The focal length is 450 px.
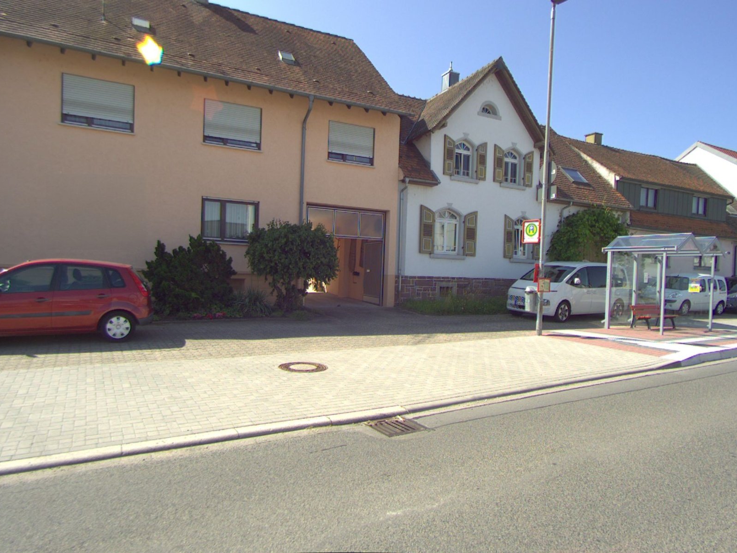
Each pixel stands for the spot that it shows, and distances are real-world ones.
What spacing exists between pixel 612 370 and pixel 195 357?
7024 millimetres

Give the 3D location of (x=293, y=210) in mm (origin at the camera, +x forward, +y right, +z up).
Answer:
(14830, -2487, 2077)

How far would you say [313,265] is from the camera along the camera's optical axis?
40.9 feet

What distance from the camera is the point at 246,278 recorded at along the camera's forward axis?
559 inches

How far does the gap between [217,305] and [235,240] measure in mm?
2796

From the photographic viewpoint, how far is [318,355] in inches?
318

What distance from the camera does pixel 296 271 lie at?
12227 mm

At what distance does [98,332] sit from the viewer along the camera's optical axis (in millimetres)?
7955

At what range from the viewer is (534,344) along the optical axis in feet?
32.5

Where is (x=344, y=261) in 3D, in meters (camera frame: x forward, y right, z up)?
(20.10, -1.10, 0.63)

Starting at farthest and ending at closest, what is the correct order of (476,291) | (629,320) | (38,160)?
1. (476,291)
2. (629,320)
3. (38,160)

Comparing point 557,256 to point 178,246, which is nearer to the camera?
point 178,246

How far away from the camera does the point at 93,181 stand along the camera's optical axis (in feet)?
40.0

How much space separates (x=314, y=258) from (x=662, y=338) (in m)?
8.88

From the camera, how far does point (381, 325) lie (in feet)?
39.2

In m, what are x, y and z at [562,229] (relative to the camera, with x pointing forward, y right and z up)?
(19.75, 8.27, 1.91)

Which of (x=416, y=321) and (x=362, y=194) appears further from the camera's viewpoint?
(x=362, y=194)

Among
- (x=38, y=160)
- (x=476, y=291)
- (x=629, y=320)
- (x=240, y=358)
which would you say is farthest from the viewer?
(x=476, y=291)

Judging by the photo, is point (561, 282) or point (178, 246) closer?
point (178, 246)

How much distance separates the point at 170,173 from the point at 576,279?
43.5 feet

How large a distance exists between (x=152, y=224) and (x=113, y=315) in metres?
5.55

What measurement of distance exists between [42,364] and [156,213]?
715 centimetres

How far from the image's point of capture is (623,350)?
967 cm
